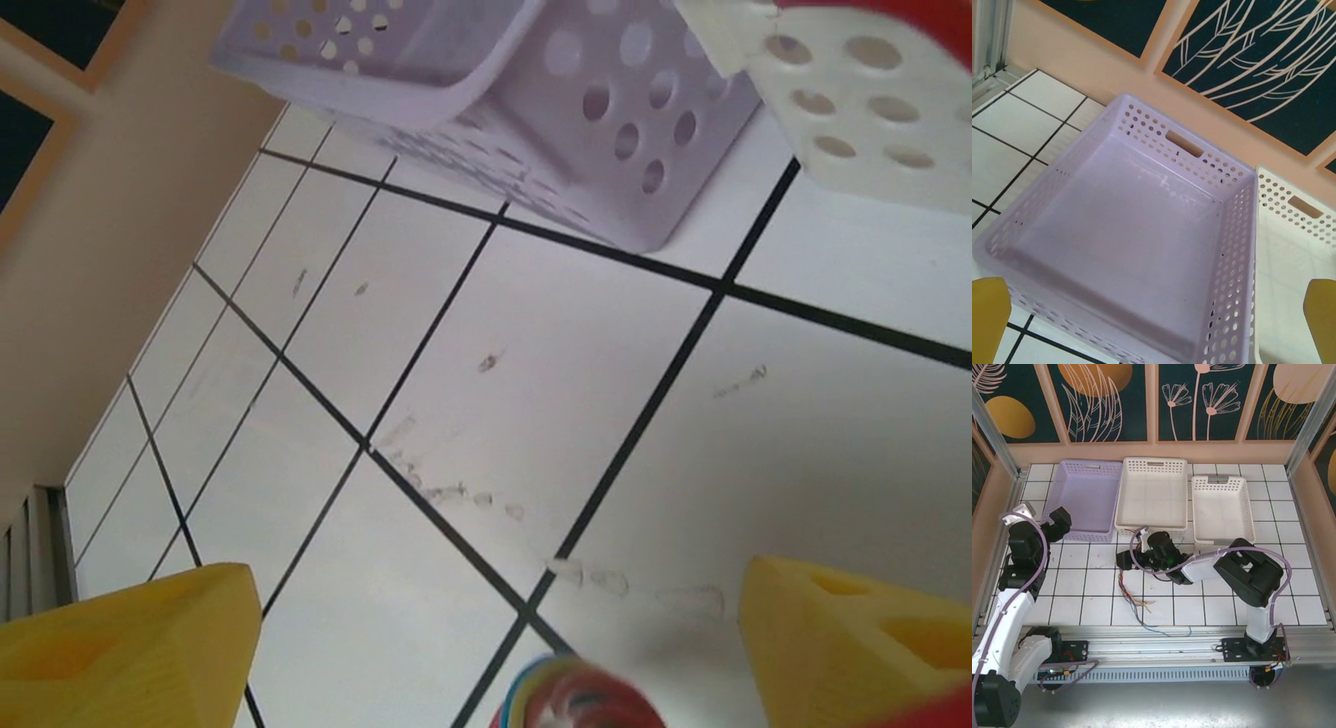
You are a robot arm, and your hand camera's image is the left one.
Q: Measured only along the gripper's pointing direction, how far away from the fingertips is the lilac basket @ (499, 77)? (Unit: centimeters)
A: Roughly 5.9 centimeters.
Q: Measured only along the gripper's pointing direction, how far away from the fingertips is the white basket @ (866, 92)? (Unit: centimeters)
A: Roughly 4.3 centimeters.
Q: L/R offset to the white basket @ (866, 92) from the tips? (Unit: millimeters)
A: Best guess: 62 millimeters to the right.
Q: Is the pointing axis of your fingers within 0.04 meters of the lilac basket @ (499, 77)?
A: No.
